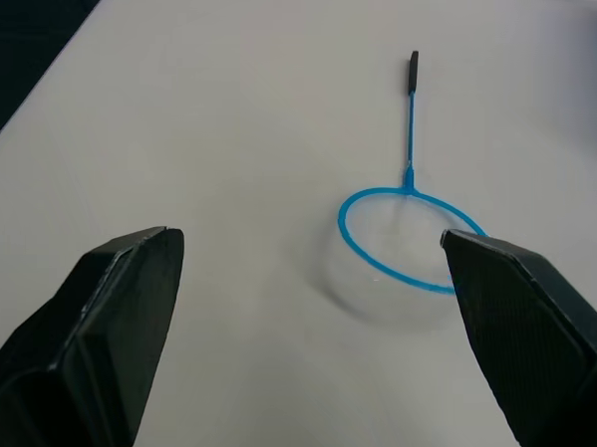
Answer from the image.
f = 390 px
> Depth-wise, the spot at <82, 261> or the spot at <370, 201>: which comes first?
spot at <82, 261>
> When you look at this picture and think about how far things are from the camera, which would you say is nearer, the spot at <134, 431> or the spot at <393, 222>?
spot at <134, 431>
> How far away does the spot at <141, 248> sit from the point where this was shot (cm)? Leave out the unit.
7.6
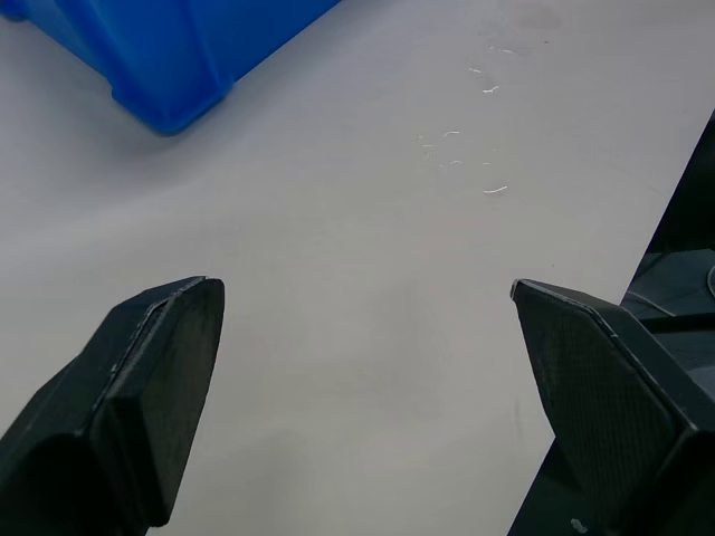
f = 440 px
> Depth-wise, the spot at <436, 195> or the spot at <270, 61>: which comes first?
spot at <436, 195>
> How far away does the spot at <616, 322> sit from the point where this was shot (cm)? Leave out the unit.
6.8
